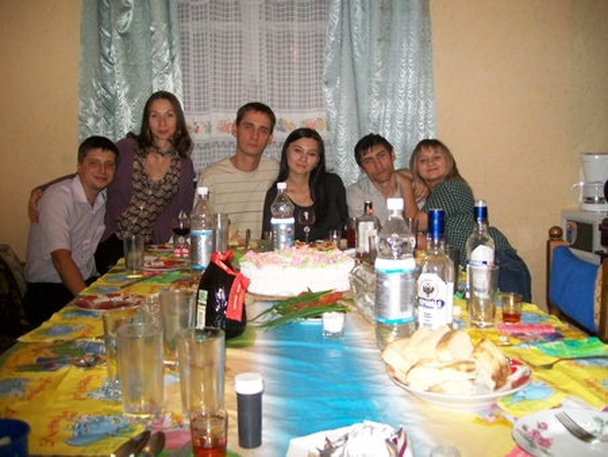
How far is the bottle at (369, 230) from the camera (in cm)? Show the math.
Opposite edges: (368, 200), (367, 260)
Actual size ≈ 24.6 cm
Size in pixels = √((368 - 367)² + (260 - 200)²) = 60 px
Focal length ≈ 600 px
Depth = focal length × actual size / size in pixels = 600 × 24.6 / 60 = 246.0 cm
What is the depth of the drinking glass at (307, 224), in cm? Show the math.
Opposite edges: (307, 206), (307, 243)
Actual size ≈ 16.6 cm
Size in pixels = 243 - 206 = 37 px
Depth = focal length × actual size / size in pixels = 600 × 16.6 / 37 = 269.2 cm
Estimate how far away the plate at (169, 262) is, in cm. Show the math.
Opposite edges: (143, 262), (188, 262)
Actual size ≈ 17.8 cm
Size in pixels = 188 - 143 = 45 px
Depth = focal length × actual size / size in pixels = 600 × 17.8 / 45 = 237.3 cm
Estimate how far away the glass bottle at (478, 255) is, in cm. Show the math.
Opposite edges: (482, 200), (467, 298)
Actual size ≈ 27.4 cm
Size in pixels = √((482 - 467)² + (298 - 200)²) = 99 px
Depth = focal length × actual size / size in pixels = 600 × 27.4 / 99 = 166.1 cm
